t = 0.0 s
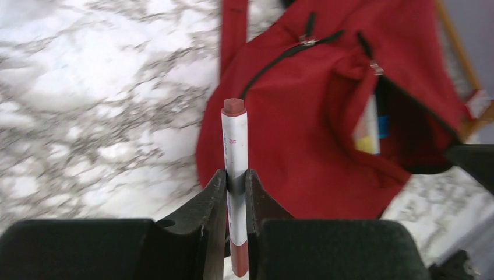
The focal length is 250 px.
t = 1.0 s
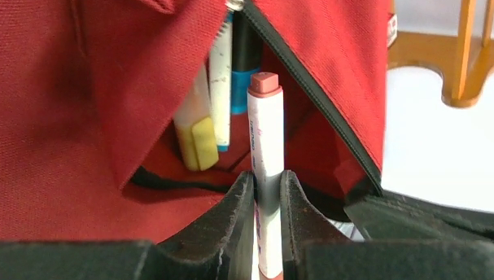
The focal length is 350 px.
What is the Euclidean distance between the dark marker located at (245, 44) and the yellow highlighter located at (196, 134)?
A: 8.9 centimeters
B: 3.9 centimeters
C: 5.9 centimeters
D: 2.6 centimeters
C
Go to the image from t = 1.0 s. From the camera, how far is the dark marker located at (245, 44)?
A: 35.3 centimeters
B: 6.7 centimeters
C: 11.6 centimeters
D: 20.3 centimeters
D
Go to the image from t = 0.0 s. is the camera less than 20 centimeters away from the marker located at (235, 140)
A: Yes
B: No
A
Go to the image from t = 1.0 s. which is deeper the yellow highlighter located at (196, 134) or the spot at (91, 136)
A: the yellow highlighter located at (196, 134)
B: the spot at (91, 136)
A
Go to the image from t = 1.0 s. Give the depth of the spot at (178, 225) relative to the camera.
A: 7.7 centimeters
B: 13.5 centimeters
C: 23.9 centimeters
C
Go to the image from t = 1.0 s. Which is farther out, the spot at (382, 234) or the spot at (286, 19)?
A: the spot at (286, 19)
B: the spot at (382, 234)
B
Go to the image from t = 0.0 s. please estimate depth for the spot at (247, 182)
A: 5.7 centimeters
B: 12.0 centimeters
B
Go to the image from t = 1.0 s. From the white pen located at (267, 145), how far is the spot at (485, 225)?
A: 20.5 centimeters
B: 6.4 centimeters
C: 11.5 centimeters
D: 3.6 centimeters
C
